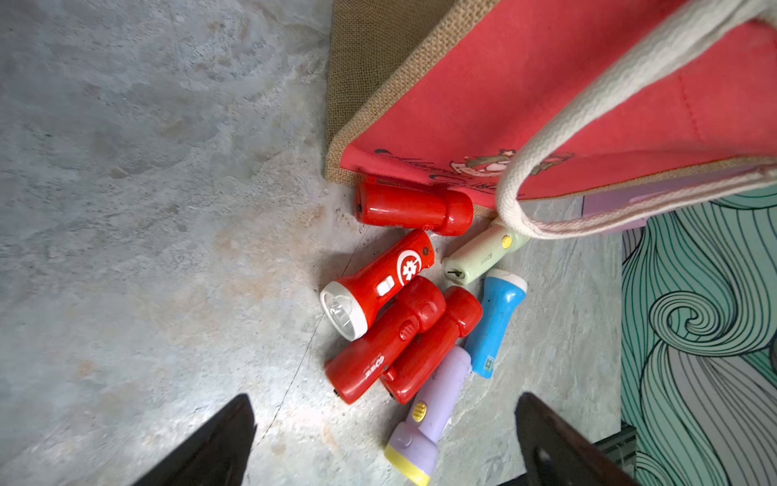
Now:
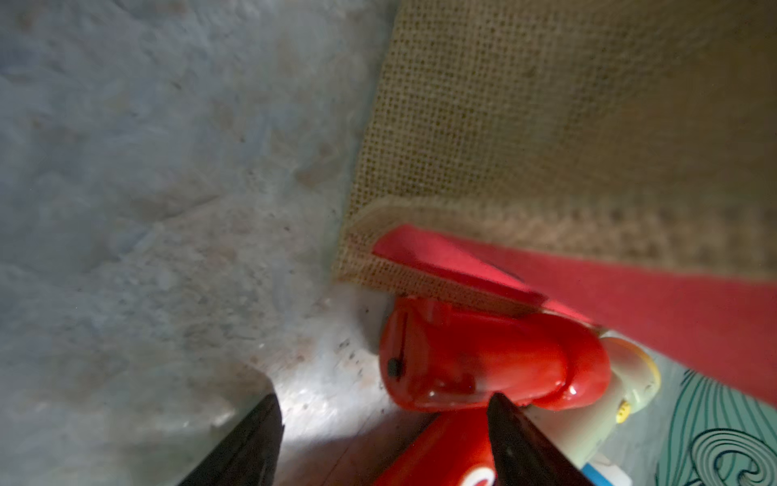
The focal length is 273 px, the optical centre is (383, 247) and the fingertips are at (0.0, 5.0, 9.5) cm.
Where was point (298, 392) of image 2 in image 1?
[322, 230]
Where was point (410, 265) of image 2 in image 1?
[361, 172]
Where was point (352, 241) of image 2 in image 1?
[330, 162]
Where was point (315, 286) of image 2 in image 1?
[320, 184]
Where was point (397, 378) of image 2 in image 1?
[360, 212]
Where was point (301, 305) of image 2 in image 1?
[316, 192]
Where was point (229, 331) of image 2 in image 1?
[292, 201]
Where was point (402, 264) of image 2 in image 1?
[357, 172]
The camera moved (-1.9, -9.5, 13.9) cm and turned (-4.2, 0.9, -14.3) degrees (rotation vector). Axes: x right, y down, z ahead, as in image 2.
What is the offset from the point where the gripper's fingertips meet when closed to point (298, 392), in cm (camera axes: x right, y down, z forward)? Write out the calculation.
Match in image 1: (322, 230)
Lens distortion: small
With the camera's turn undone = (322, 230) rotated by (4.2, -0.9, 14.3) degrees = (326, 195)
Disparity in y = 195 - 392 = -197 px
Pixels from centre = 195 - 247 = -52 px
Depth = (focal length * move down - pixels from centre * move ahead) / disparity = (273 * (-9.5) - (-52) * 13.9) / (-197) = (-2593.5 - (-722.8)) / (-197) = -1870.7 / (-197) = 9.5 cm
Right of the camera ~ -3.0 cm
Down from the camera ~ 4.7 cm
From the fingertips = (right, down, depth) - fingertips = (-3.0, 4.7, 9.5) - (0.0, 5.0, 9.5) = (-3.0, -0.3, 0.0) cm
Between the fingers? maybe
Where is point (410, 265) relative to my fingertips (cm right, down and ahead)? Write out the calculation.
Match in image 1: (361, 172)
Lens distortion: small, but non-square pixels can throw off triangulation
Depth ~ 10.6 cm
Right of the camera = (x - centre x) * depth / focal length = (410 - 383) * 10.6 / 273 = 1.0 cm
Down from the camera = (y - centre y) * depth / focal length = (265 - 247) * 10.6 / 273 = 0.7 cm
From the fingertips = (right, down, depth) - fingertips = (1.0, 0.7, 10.6) - (0.0, 5.0, 9.5) = (1.0, -4.3, 1.1) cm
Between the fingers? no
